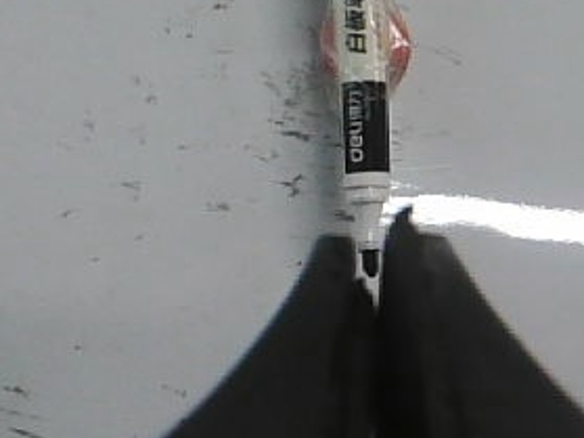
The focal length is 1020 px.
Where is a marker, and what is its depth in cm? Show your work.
Position in the image: (365, 36)
Edge pixels: (325, 61), (408, 50)
Size in pixels = √((408 − 325)² + (61 − 50)²) = 84 px
Real size ≈ 2.7 cm
Depth = focal length × real size / size in pixels = 1020 × 2.7 / 84 = 32.8 cm
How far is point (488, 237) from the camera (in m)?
0.332
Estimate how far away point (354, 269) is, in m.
0.118
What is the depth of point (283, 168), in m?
0.331
